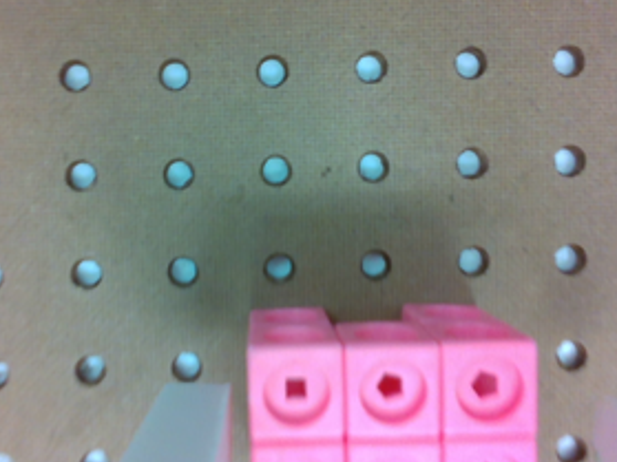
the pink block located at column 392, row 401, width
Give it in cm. Approximately 2 cm.
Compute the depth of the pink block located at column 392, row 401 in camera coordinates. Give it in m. Looks like 0.14 m.
